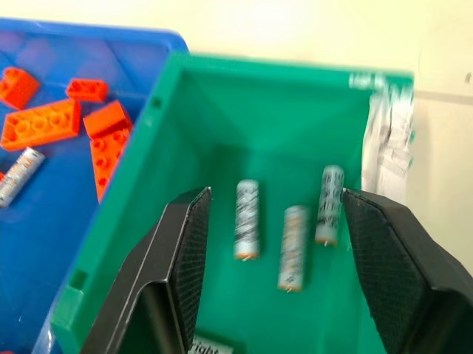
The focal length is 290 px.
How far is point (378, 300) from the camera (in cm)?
7.3
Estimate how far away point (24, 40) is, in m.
0.243
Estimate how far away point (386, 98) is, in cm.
13.6
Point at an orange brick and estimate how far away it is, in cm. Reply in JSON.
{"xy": [43, 125], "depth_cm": 25.8}
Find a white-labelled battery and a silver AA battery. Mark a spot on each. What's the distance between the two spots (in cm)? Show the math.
White-labelled battery: pixel (247, 234), depth ≈ 18.8 cm
Silver AA battery: pixel (332, 177), depth ≈ 19.1 cm
Difference across the image ≈ 6.7 cm
Depth difference = 19.1 − 18.8 = 0.3 cm
Straight-line distance = √(difference across the image² + depth difference²) = √(6.7² + 0.3²) = 6.7 cm
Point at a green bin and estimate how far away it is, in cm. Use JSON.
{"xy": [224, 122], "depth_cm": 20.2}
